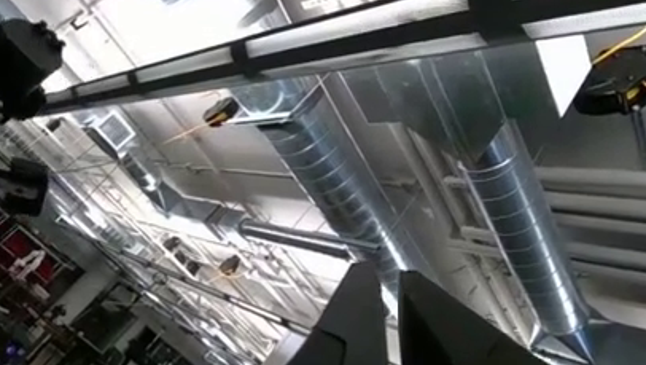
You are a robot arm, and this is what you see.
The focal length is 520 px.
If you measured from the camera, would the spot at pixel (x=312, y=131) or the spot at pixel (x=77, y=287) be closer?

Pretty sure it's the spot at pixel (x=312, y=131).

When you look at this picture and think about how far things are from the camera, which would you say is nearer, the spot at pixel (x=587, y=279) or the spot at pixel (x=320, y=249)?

Closer: the spot at pixel (x=587, y=279)

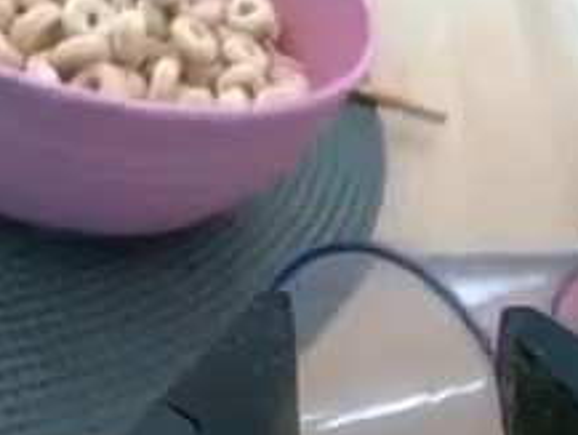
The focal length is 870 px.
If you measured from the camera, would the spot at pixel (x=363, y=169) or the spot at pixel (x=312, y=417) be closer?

Pretty sure it's the spot at pixel (x=312, y=417).

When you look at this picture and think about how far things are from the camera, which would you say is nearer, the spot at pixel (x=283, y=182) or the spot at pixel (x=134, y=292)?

Closer: the spot at pixel (x=134, y=292)

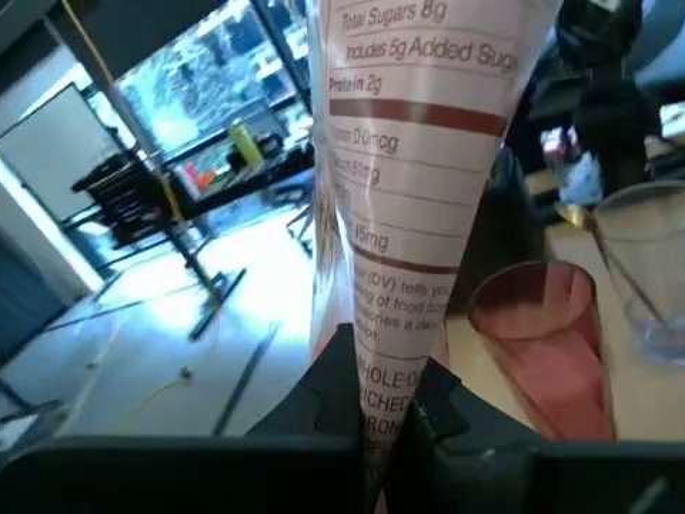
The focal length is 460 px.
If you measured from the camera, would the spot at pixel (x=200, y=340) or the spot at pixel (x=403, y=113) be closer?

Pretty sure it's the spot at pixel (x=403, y=113).

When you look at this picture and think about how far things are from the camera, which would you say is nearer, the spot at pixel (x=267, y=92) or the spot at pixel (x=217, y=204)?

Closer: the spot at pixel (x=217, y=204)

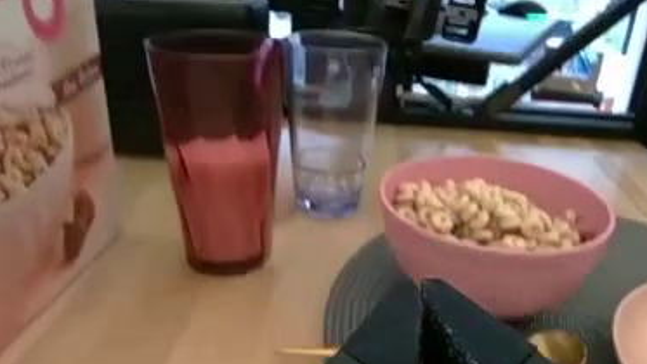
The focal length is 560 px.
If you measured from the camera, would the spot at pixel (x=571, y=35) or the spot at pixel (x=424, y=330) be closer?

Pretty sure it's the spot at pixel (x=424, y=330).

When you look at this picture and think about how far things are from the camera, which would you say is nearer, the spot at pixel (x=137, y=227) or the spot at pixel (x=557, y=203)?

Closer: the spot at pixel (x=557, y=203)

